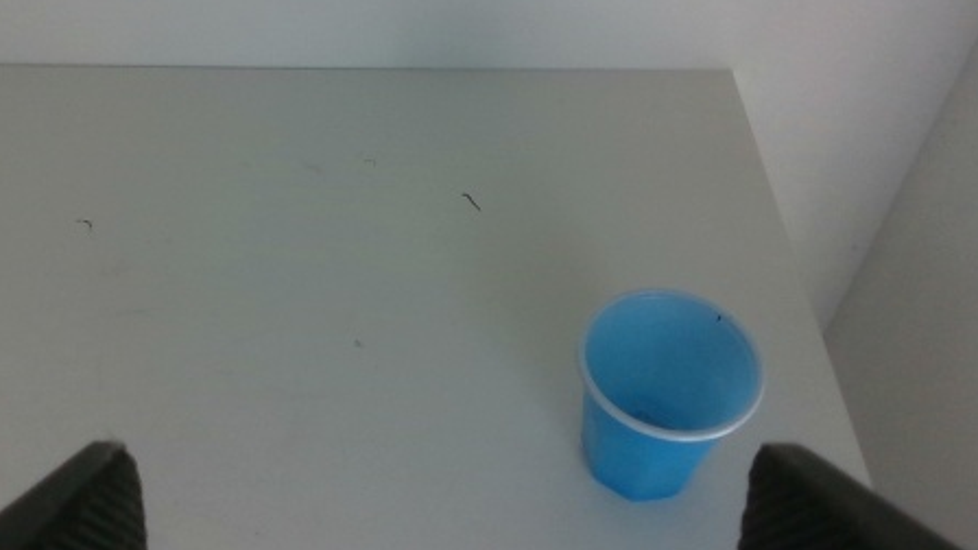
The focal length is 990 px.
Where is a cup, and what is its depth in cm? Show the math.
Location: (669, 363)
Edge pixels: (666, 290), (676, 493)
Span in the image = sqrt((676 - 666)^2 + (493 - 290)^2) = 203 px
Physical span ≈ 8.7 cm
Distance = focal length * physical span / span in the image = 990 * 8.7 / 203 = 42.4 cm
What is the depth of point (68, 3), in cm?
60.6
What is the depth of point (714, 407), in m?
0.411
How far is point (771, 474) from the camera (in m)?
0.110
